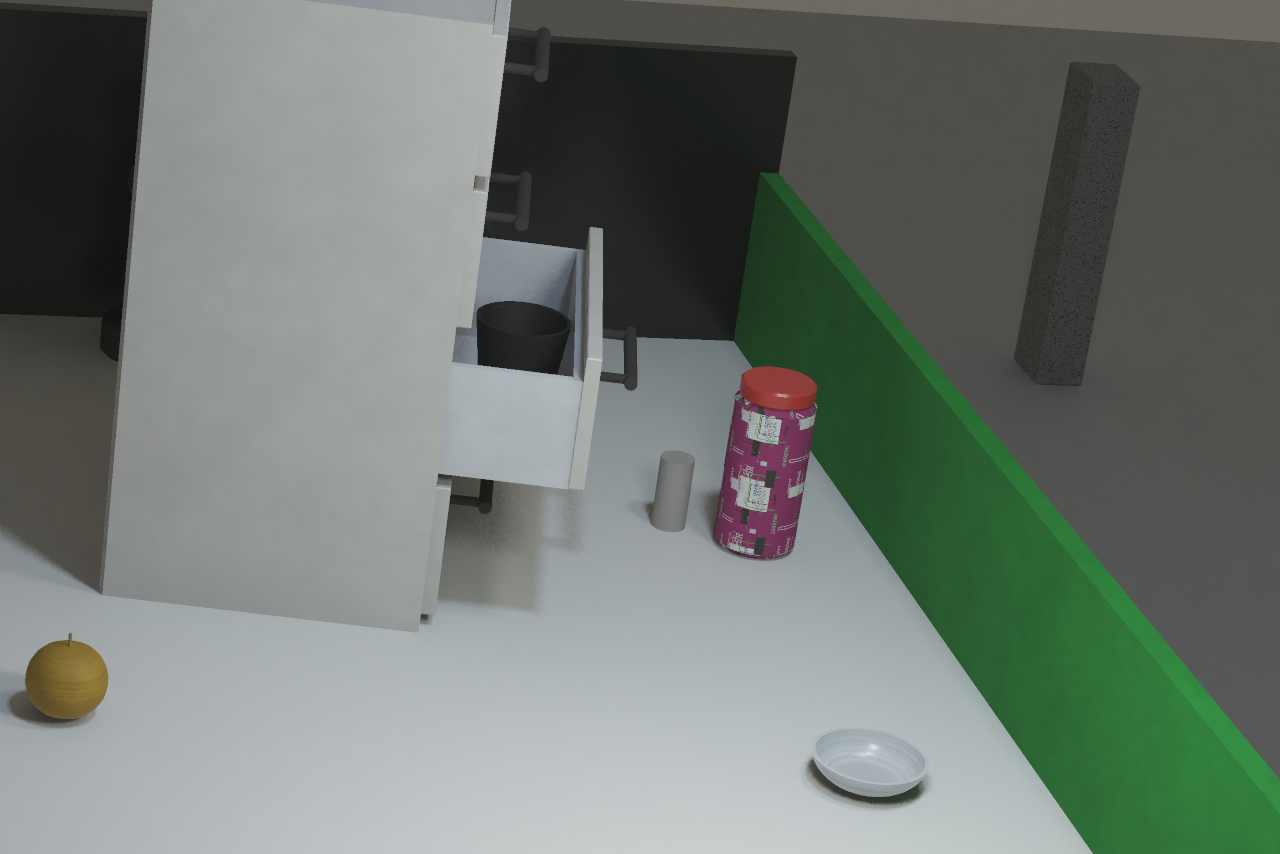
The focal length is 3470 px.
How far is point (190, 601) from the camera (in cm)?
273.9
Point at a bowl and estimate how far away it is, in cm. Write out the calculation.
Pixel: (869, 761)
Opposite edges: (812, 751), (925, 773)
Span in pixels = √((925 − 812)² + (773 − 751)²) = 115 px
Actual span ≈ 8.7 cm
Distance from the camera = focal length × actual span ÷ span in pixels = 3470 × 8.7 ÷ 115 = 262.5 cm
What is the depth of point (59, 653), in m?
2.518
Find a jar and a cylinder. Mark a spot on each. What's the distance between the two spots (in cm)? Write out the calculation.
Jar: at (766, 462), depth ≈ 293.1 cm
Cylinder: at (672, 491), depth ≈ 298.4 cm
Offset in the image plane ≈ 8.3 cm
Depth offset = 298.4 − 293.1 = 5.3 cm
Distance = √(offset in the image plane² + depth offset²) = √(8.3² + 5.3²) = 9.8 cm
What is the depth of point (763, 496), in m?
2.943
